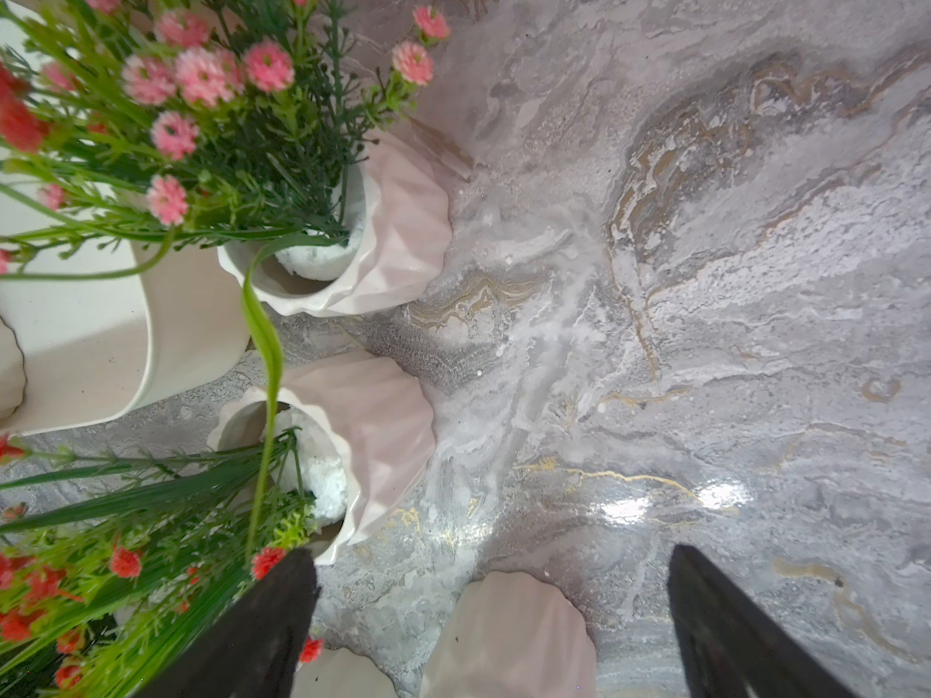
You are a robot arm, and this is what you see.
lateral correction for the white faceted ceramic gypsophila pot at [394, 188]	left
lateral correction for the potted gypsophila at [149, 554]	left
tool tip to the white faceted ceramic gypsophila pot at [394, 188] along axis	117 millimetres
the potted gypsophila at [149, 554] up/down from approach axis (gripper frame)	40 millimetres down
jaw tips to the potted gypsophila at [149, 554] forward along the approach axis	33 millimetres
